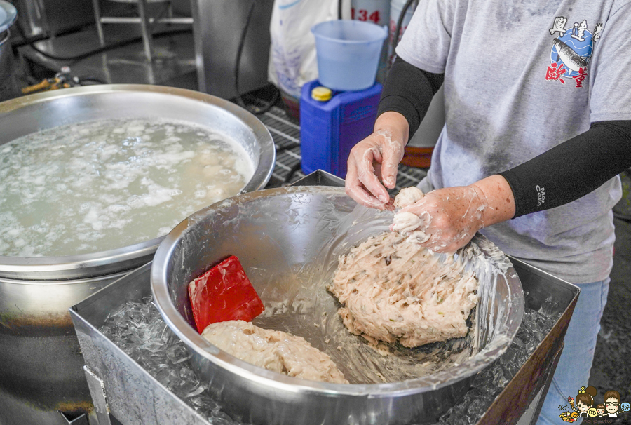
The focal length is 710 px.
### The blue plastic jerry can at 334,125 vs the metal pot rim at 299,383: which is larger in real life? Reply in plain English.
The metal pot rim is larger.

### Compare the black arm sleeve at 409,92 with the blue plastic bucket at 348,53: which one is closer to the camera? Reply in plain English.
The black arm sleeve, it seems.

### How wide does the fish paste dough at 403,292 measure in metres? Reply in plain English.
I'd say 0.22 m.

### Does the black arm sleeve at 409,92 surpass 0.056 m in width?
Yes.

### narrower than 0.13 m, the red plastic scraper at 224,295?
Yes.

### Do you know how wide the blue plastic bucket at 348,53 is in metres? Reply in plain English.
0.22 m or so.

